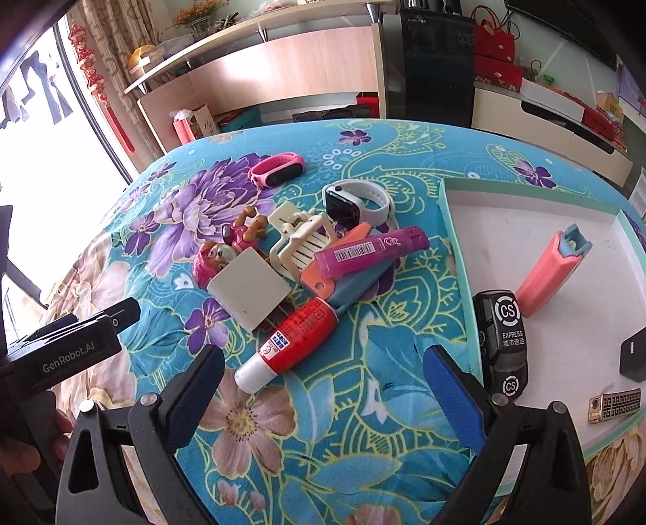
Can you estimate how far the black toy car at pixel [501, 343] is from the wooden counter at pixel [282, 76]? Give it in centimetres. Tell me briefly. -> Straight line: 151.6 cm.
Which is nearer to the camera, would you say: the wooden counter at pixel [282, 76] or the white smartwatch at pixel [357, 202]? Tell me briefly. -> Pretty sure it's the white smartwatch.
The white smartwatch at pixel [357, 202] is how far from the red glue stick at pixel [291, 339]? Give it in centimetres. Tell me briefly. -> Roughly 11.3 cm in a straight line.
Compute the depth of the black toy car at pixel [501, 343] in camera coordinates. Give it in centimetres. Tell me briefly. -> Maybe 10.4 cm.
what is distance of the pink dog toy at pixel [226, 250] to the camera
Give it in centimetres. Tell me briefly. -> About 17.3 cm.
